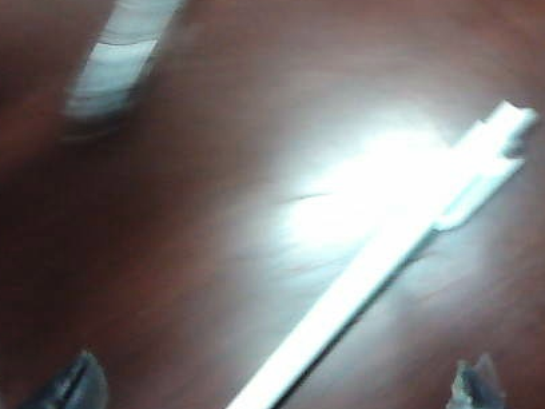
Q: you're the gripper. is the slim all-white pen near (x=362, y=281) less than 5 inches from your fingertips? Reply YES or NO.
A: YES
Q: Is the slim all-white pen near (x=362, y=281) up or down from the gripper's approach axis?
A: down
